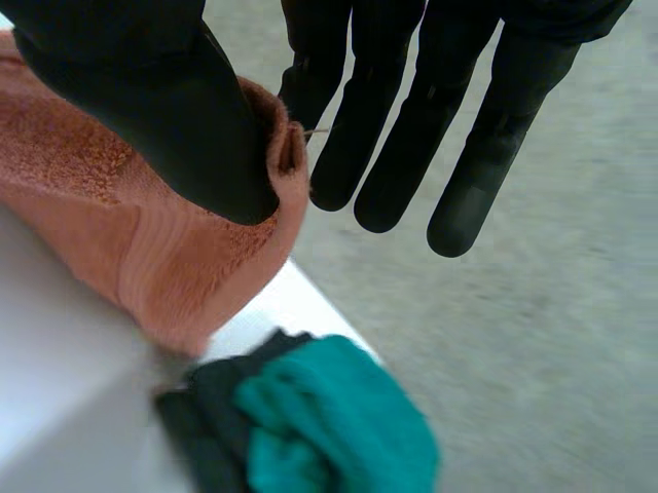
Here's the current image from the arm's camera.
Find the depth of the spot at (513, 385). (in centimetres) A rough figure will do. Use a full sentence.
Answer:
Measured from the camera, the spot at (513, 385) is 69cm away.
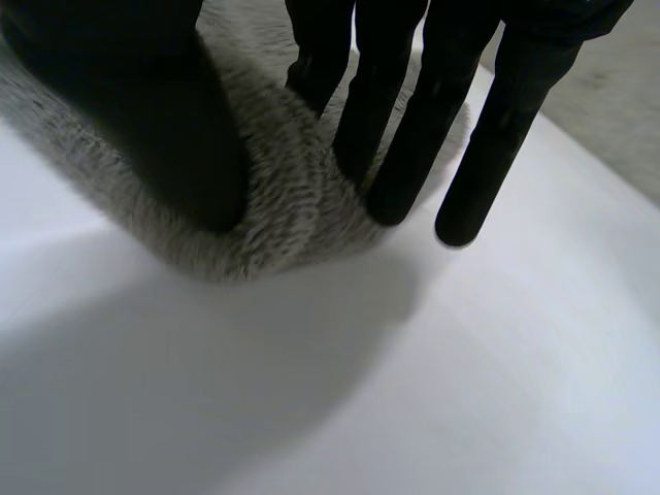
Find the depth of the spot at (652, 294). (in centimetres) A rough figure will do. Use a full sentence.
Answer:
Measured from the camera, the spot at (652, 294) is 29cm away.
